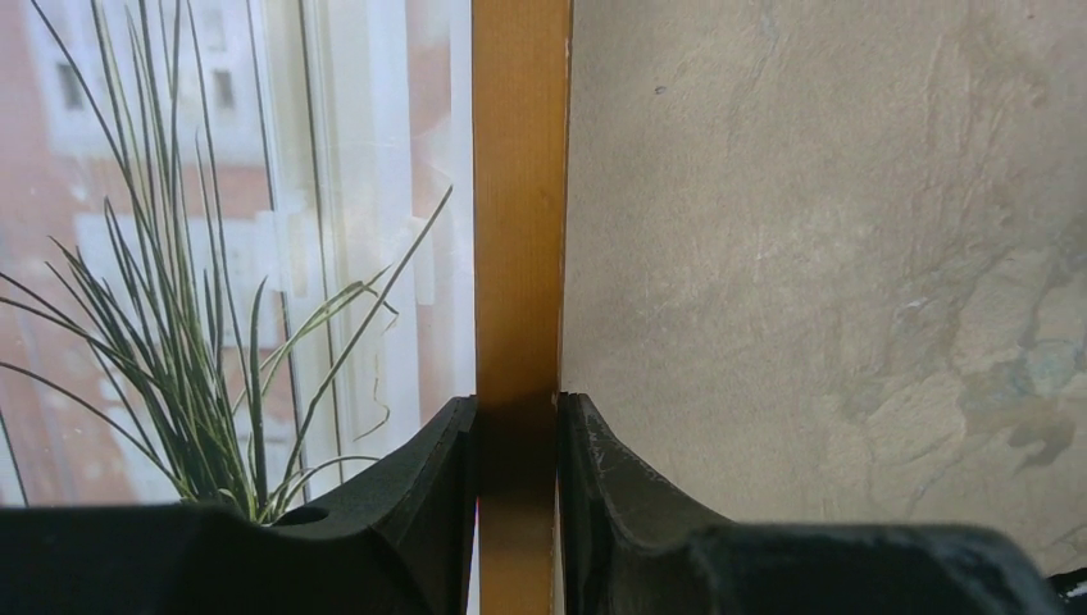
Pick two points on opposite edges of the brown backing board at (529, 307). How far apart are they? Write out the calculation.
Actual size: about 1.9 cm
Opposite edges: (476, 307), (560, 307)
Size in the image = 560 - 476 = 84 px
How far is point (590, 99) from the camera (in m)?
0.156
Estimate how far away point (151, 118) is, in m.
0.152
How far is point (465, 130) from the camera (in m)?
0.153
